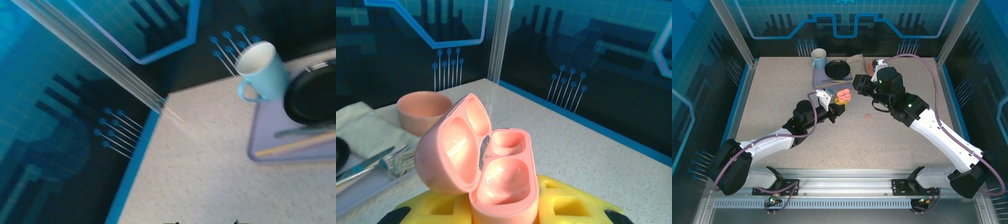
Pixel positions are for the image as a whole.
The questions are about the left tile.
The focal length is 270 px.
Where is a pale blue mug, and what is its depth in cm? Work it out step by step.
Pixel: (264, 70)
Edges: (258, 41), (264, 98)
Apparent size = √((264 - 258)² + (98 - 41)²) = 57 px
Physical size ≈ 11.5 cm
Depth = focal length × physical size / apparent size = 270 × 11.5 / 57 = 54.5 cm
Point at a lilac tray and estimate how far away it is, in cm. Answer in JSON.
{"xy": [305, 146], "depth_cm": 47.5}
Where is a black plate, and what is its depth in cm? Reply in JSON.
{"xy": [326, 91], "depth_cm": 49.9}
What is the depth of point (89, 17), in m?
0.684
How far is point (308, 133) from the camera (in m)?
0.481
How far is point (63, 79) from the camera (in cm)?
71.4
